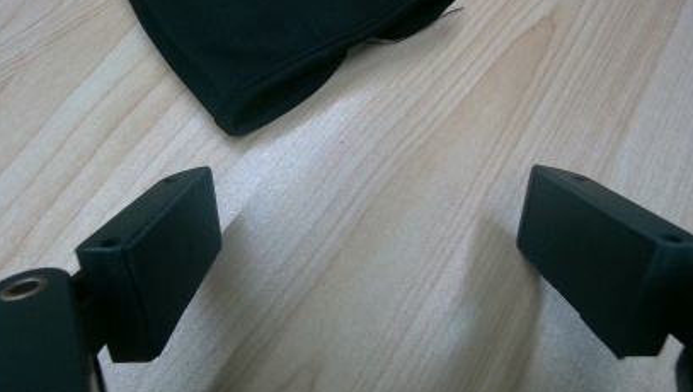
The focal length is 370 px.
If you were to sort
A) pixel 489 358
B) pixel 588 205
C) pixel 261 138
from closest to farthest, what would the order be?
pixel 588 205, pixel 489 358, pixel 261 138

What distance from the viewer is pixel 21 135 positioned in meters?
0.11

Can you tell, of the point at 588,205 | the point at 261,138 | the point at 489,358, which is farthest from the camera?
the point at 261,138

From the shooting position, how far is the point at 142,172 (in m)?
0.11

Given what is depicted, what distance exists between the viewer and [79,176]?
0.11 meters

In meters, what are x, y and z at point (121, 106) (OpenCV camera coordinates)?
(-0.073, -0.029, 0.119)

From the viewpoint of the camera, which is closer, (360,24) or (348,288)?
(348,288)

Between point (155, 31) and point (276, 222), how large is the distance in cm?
8.3

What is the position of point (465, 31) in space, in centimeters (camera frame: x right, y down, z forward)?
(4.3, -6.0, 13.4)

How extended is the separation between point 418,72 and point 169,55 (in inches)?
3.31

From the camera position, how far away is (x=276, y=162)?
111mm

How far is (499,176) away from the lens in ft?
0.36

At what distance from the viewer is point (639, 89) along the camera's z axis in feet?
0.41

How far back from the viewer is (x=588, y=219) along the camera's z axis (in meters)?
0.07

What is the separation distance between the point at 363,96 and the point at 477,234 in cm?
5.6

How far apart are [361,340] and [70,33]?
145mm

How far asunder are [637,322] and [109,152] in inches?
5.35

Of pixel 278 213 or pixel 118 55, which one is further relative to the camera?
pixel 118 55

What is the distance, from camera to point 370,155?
112 mm

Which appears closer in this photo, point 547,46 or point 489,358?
point 489,358

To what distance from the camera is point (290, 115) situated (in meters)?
0.12

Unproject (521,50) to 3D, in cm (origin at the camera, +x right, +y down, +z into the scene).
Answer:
(6.2, -5.2, 13.0)

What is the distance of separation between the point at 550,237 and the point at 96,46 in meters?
0.15
